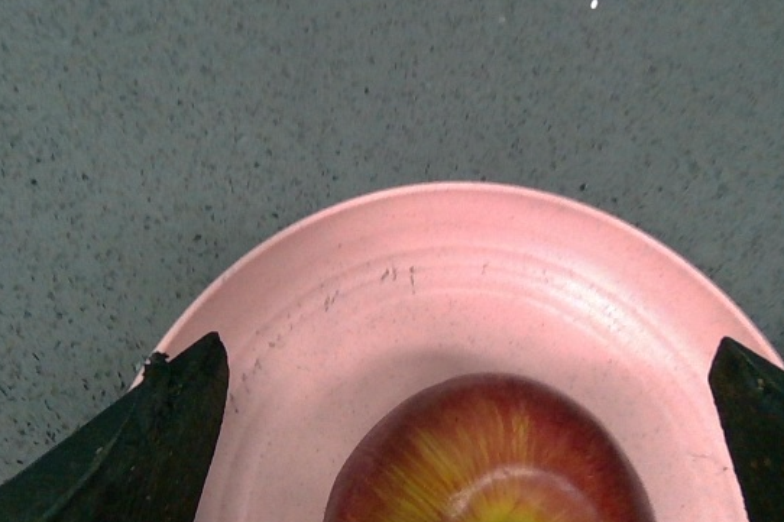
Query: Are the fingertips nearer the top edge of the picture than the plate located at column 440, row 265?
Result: No.
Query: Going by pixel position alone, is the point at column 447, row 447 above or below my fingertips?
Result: In the image, the point at column 447, row 447 is below the fingertips.
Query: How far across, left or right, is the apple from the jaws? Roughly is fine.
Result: Roughly 6 mm to the right.
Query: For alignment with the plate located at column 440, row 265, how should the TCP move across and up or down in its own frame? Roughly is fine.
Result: The alignment correction needed for the plate located at column 440, row 265 in the end effector's frame is 1 mm to the right and 41 mm down.
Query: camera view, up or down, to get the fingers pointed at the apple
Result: It has to go down to point at the apple.
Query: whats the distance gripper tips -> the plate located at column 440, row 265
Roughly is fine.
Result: Roughly 105 mm.
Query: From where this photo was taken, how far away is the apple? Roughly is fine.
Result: Maybe 116 mm.
